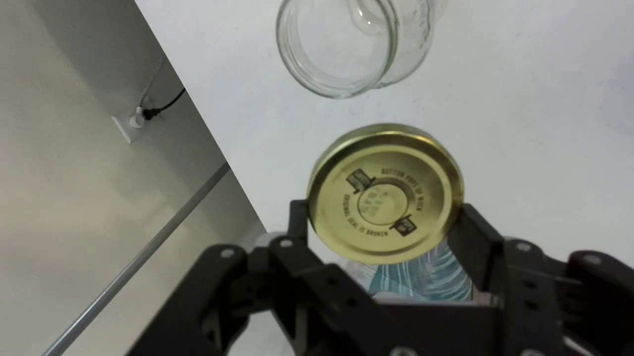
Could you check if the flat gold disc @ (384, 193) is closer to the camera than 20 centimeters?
Yep.
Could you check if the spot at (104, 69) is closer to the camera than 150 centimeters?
Yep.
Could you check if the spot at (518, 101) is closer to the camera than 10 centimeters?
Nope.
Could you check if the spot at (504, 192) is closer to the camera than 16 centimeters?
Nope.
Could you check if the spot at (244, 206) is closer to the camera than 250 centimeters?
Yep.
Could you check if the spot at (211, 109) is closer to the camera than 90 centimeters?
Yep.
